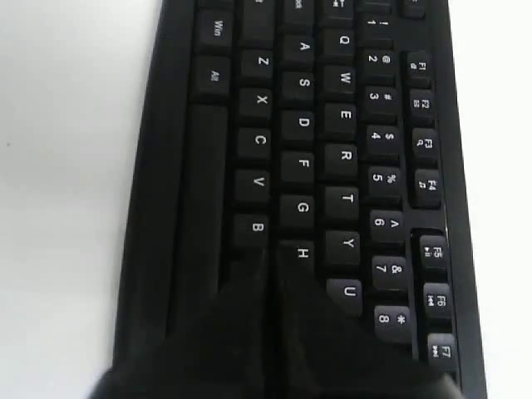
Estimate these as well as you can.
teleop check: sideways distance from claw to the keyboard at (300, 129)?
About 0.6 inches to the right, I think.

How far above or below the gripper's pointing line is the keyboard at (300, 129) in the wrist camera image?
Target offset 1.3 inches up.

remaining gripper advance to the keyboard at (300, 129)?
About 3.0 inches.

